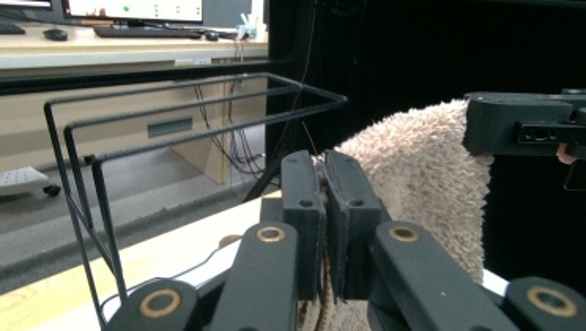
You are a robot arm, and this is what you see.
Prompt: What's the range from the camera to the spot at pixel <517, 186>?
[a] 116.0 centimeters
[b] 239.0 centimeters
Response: [a] 116.0 centimeters

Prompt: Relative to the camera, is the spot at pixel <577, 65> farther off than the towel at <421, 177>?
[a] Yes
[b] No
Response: [a] Yes

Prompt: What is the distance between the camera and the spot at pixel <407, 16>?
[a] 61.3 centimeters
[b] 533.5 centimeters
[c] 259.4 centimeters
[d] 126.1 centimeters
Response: [d] 126.1 centimeters

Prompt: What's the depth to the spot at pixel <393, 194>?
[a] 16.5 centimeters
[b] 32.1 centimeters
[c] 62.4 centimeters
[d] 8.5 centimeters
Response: [a] 16.5 centimeters

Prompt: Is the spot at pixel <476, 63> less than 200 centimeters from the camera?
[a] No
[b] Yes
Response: [b] Yes

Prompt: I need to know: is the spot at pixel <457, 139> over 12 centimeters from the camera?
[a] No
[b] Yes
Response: [b] Yes

